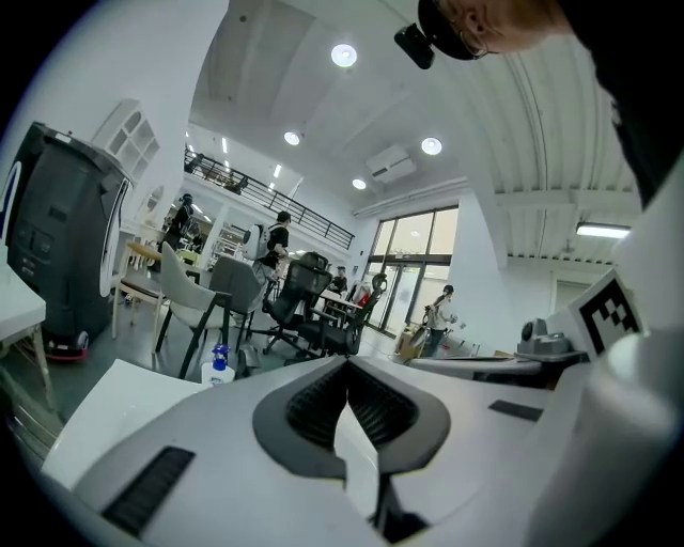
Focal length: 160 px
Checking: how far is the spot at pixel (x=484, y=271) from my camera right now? about 2.71 metres
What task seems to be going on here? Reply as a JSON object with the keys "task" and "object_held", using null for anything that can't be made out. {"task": null, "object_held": null}
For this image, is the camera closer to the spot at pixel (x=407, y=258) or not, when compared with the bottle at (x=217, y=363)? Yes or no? no
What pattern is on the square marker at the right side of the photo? Black and white blocky squares
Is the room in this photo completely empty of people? No, several people can be seen in the room.
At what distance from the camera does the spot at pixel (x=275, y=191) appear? about 5.34 metres
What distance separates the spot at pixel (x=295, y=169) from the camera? about 5.43 metres
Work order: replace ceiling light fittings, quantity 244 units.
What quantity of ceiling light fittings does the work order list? 244 units
